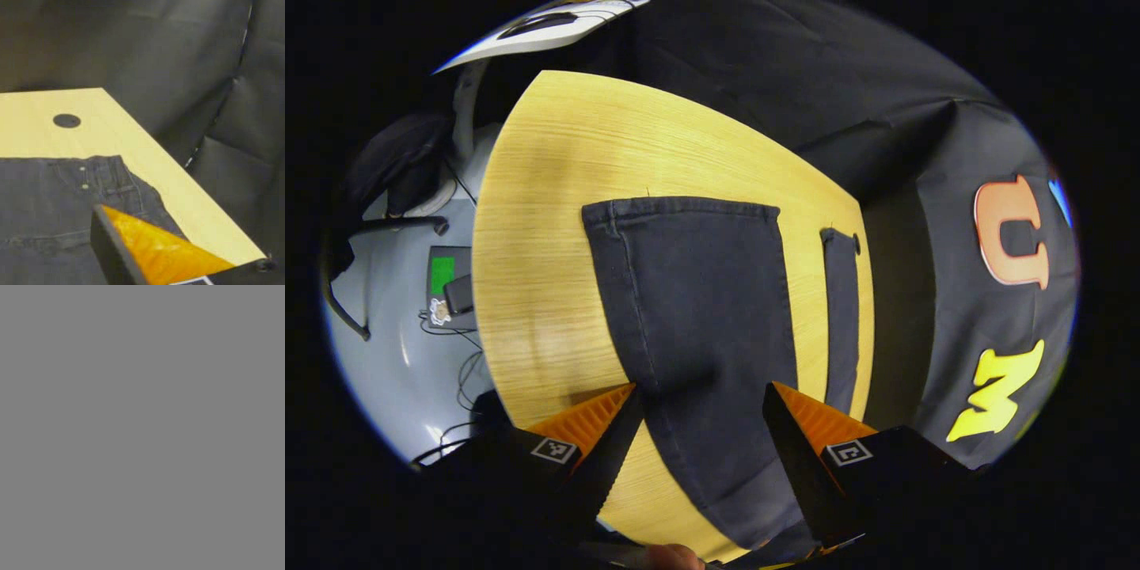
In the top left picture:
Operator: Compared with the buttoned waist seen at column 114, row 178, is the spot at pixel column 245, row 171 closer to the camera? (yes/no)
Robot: no
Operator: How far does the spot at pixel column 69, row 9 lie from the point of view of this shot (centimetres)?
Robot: 59.8cm
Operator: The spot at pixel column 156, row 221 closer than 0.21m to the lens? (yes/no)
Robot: no
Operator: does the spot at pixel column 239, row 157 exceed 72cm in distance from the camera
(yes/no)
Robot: yes
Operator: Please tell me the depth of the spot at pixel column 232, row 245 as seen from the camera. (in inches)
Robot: 15.9in
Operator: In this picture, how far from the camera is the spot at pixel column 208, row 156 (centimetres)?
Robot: 106.6cm
